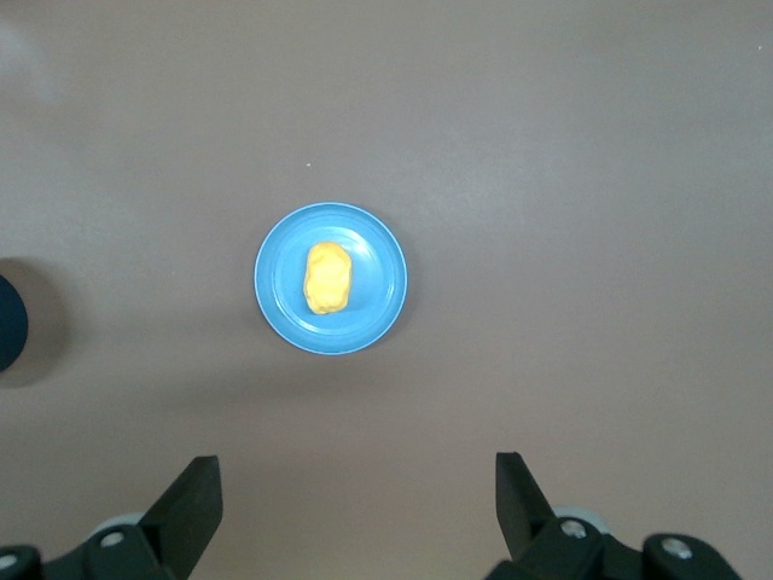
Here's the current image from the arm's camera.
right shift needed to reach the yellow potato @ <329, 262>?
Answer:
no
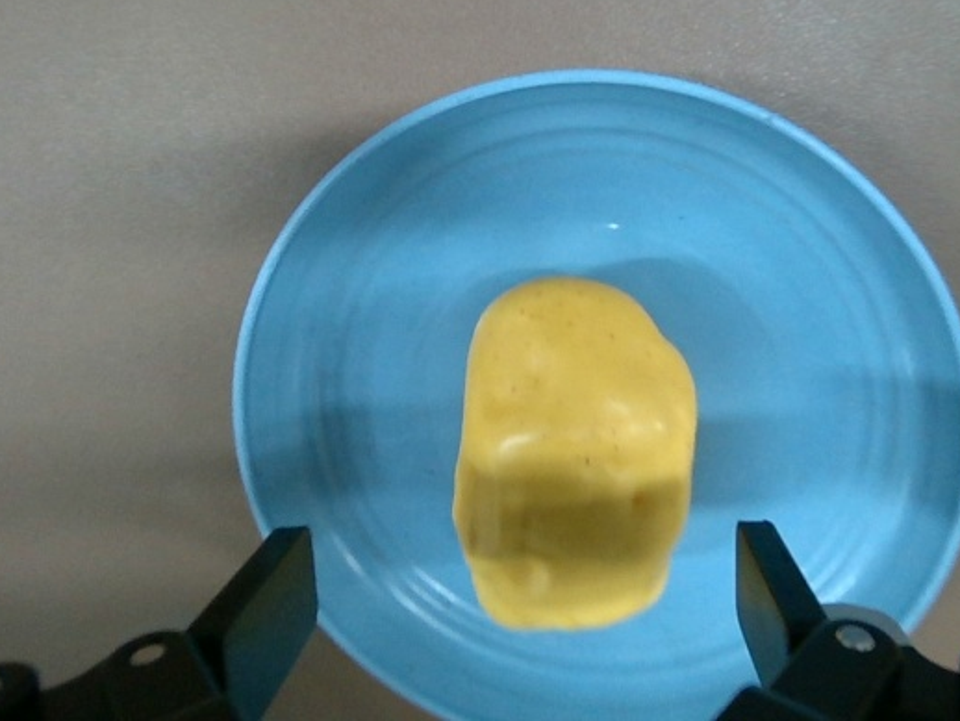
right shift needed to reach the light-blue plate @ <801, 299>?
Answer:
yes
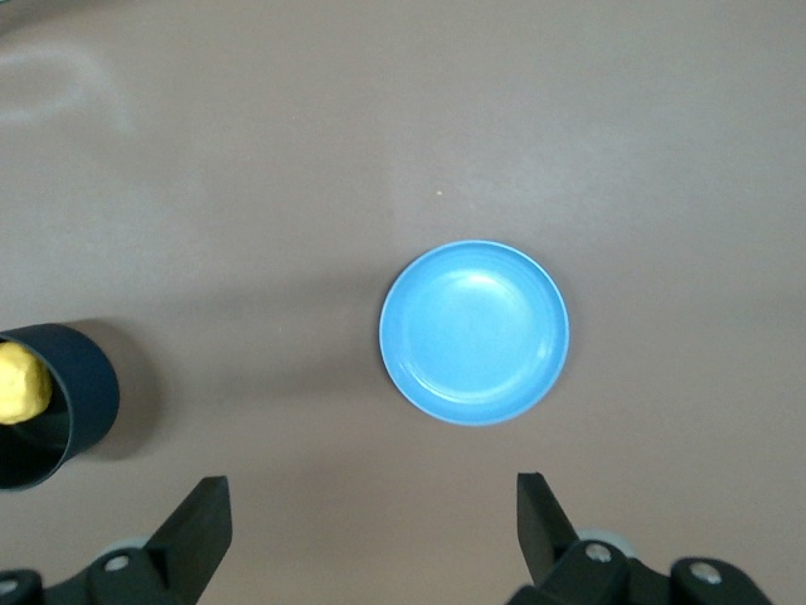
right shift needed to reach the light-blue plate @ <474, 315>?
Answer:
yes
